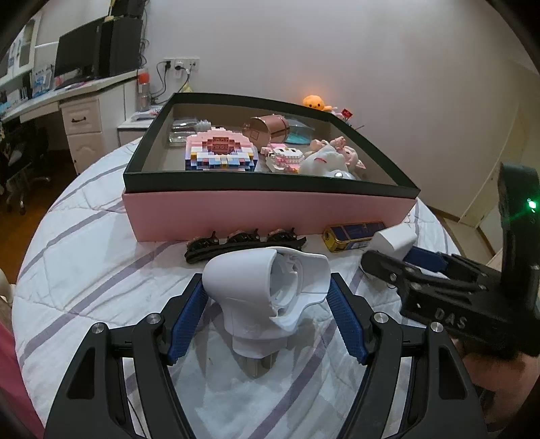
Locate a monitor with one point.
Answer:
(78, 57)

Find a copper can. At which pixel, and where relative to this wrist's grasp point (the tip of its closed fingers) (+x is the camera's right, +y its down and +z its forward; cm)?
(268, 130), offset (0.5, -14.7, 10.6)

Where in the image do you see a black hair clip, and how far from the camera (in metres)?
(243, 243), 0.146 metres

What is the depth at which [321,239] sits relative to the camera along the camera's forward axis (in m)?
0.181

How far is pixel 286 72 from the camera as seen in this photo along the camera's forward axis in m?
1.053

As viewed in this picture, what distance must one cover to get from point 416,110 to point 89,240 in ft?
6.313

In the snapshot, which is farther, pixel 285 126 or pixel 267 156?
pixel 285 126

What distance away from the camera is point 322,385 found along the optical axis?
92 millimetres

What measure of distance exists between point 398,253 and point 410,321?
0.063m

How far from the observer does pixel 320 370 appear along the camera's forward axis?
0.099 metres

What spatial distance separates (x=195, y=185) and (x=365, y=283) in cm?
15.0

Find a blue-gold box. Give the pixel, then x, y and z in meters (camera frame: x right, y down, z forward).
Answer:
(354, 235), at (0.082, 0.012, 0.177)

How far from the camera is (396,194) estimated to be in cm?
17.5

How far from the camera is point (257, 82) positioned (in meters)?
1.098

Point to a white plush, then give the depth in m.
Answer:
[324,162], 0.188 m

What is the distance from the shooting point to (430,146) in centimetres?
135.3

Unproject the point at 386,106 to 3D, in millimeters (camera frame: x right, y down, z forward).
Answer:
(898, -855, 1173)

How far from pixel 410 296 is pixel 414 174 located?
209.2cm

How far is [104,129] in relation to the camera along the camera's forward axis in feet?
2.445

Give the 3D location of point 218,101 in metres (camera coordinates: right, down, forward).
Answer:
(-0.072, -0.187, 0.278)

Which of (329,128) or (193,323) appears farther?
(329,128)

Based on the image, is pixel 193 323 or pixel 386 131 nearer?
pixel 193 323

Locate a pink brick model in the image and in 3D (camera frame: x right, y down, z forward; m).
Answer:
[219,150], at (-0.031, -0.049, 0.134)
